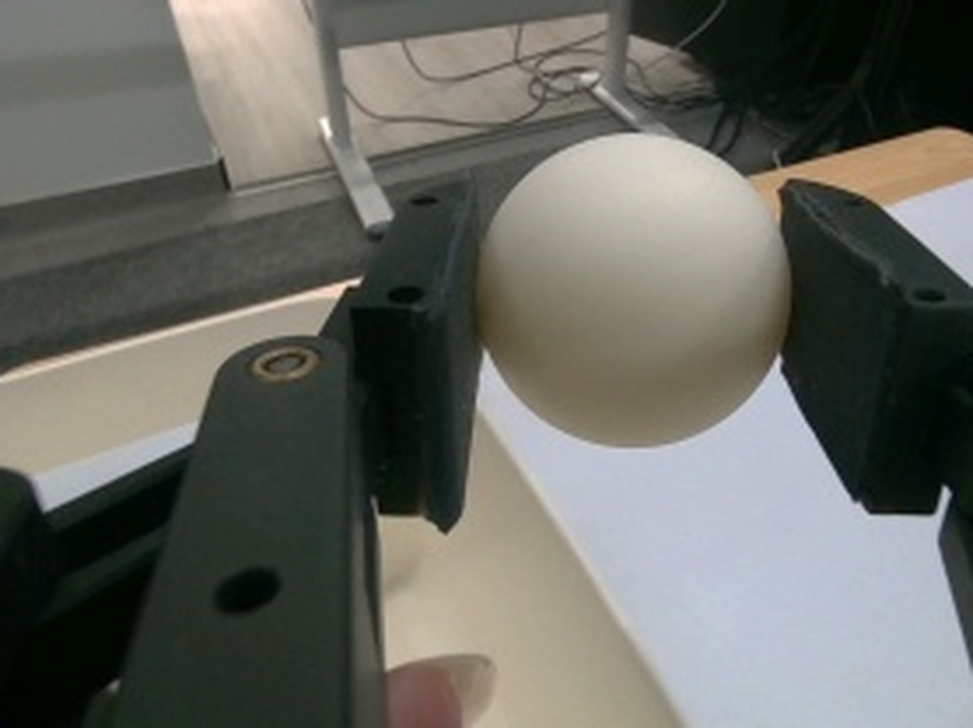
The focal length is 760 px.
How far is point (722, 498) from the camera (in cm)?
36.3
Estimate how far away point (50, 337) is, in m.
1.332
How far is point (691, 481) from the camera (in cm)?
37.0
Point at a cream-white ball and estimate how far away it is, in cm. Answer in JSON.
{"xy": [635, 288], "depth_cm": 10.0}
